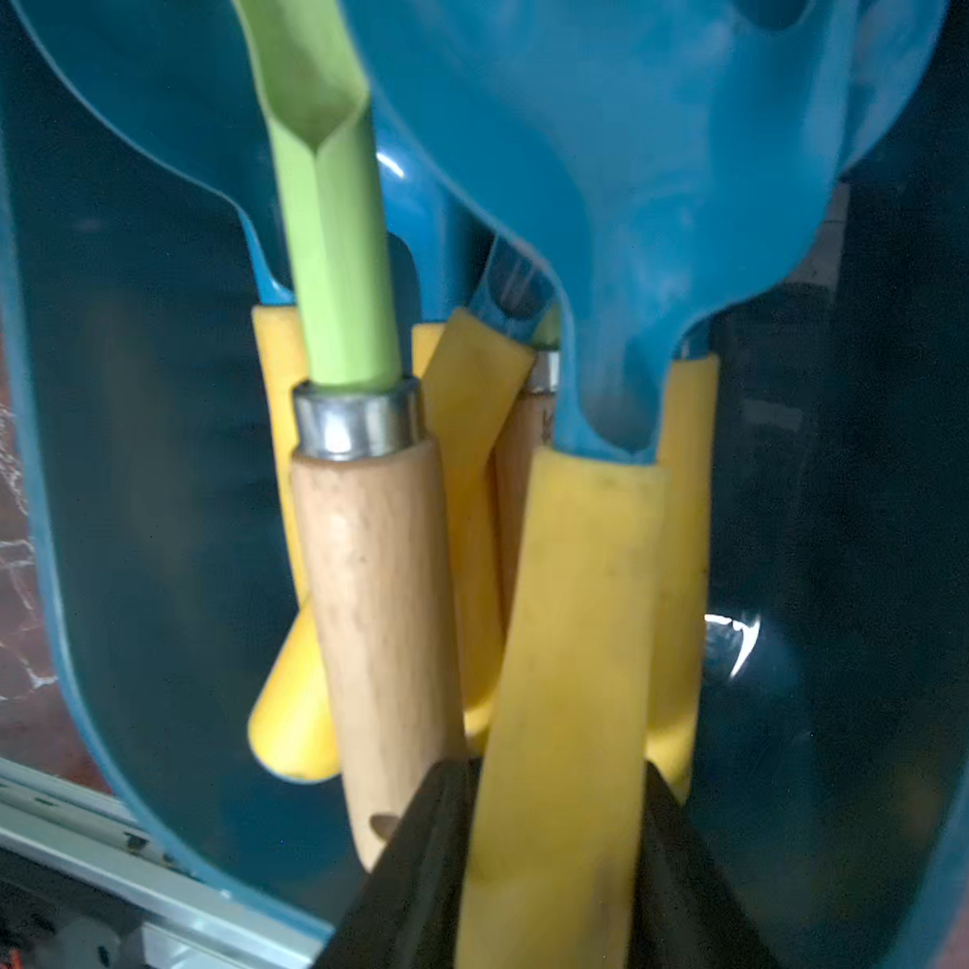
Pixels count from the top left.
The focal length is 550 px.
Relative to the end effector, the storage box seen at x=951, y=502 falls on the right.
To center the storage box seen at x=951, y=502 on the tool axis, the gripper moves 6.0 cm right and 4.9 cm up.
